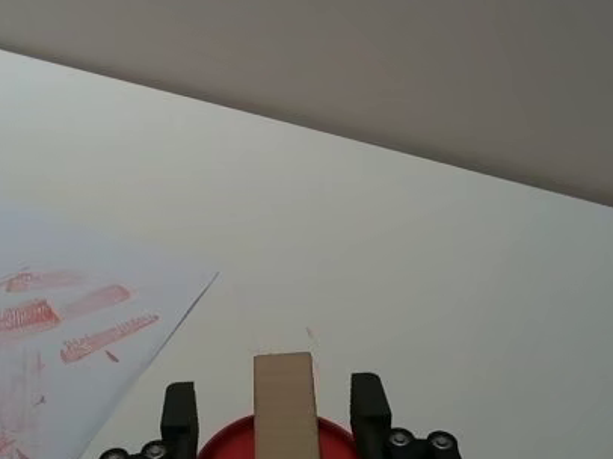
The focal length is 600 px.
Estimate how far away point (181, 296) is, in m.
0.272
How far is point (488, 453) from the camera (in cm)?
21.7
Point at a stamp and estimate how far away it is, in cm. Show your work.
Pixel: (286, 440)
Edge pixels: (253, 441), (318, 434)
Size in pixels = √((318 - 253)² + (441 - 434)²) = 65 px
Physical size ≈ 1.6 cm
Depth = focal length · physical size / size in pixels = 600 · 1.6 / 65 = 14.8 cm
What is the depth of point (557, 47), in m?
0.299
